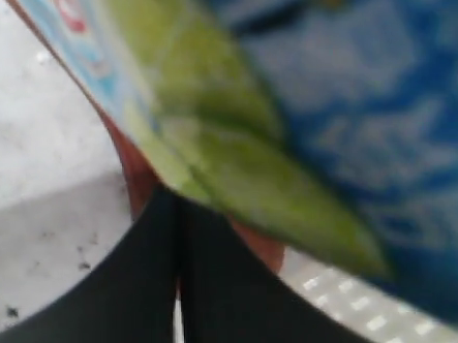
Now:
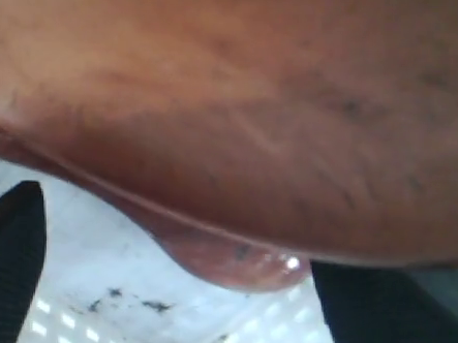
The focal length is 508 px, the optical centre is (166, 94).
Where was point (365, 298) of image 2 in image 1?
on the gripper
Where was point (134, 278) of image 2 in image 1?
hidden
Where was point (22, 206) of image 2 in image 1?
on the gripper
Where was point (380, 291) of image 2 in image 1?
on the gripper
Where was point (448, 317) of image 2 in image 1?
on the gripper
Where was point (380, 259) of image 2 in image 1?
on the gripper
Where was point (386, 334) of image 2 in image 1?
on the gripper
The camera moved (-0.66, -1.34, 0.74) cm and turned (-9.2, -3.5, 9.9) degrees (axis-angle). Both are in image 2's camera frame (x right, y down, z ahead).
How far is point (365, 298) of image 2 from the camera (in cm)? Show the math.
In image 1: it moves with the camera, so can't triangulate
Depth ≈ 9.3 cm
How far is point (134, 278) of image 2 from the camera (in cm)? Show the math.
In image 1: hidden, so can't triangulate
Depth ≈ 15.6 cm
